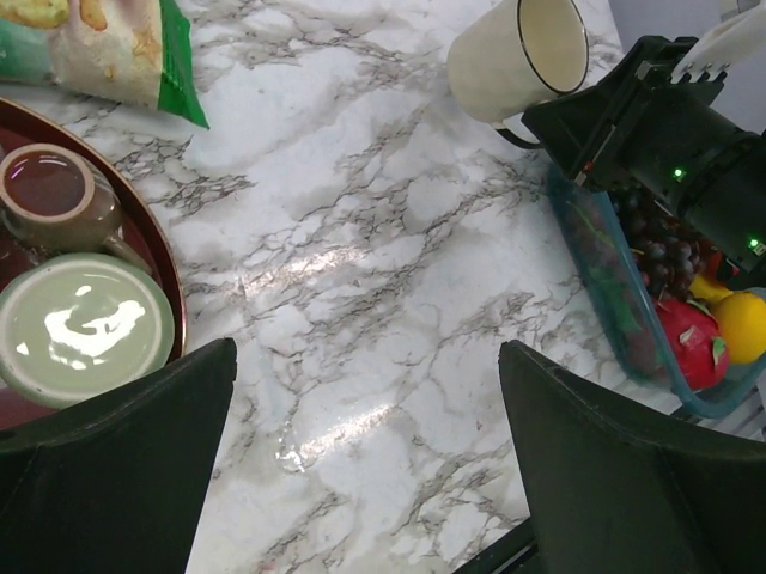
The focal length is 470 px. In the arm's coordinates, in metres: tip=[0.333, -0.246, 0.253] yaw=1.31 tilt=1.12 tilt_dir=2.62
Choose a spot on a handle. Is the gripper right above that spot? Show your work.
Handle: at (115, 244)
Where the gripper would land: (234, 368)
Error right in the image ≈ -0.083 m
Error up in the image ≈ 0.072 m
Image right, in the arm's axes = (cos(yaw), sin(yaw)) = (cos(1.31), sin(1.31)) = (0.258, 0.966)
Image up, in the arm's axes = (-sin(yaw), cos(yaw)) = (-0.966, 0.258)
Move = error right × image right + error up × image up = -0.083 × (0.258, 0.966) + 0.072 × (-0.966, 0.258) = (-0.091, -0.062) m
Target = tip + move = (0.333, -0.246) + (-0.091, -0.062) = (0.242, -0.308) m
Length of the move = √((-0.091)² + (-0.062)²) = 0.110 m
Lined up (within 0.02 m)? 0.110 ≥ 0.02, so no
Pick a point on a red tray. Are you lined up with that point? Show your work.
Red tray: at (22, 128)
Where the gripper would land: (234, 368)
Error right in the image ≈ -0.145 m
Error up in the image ≈ 0.151 m
Image right, in the arm's axes = (cos(yaw), sin(yaw)) = (cos(1.31), sin(1.31)) = (0.258, 0.966)
Image up, in the arm's axes = (-sin(yaw), cos(yaw)) = (-0.966, 0.258)
Move = error right × image right + error up × image up = -0.145 × (0.258, 0.966) + 0.151 × (-0.966, 0.258) = (-0.183, -0.101) m
Target = tip + move = (0.333, -0.246) + (-0.183, -0.101) = (0.150, -0.347) m
Length of the move = √((-0.183)² + (-0.101)²) = 0.209 m
Lined up (within 0.02 m)? 0.209 ≥ 0.02, so no
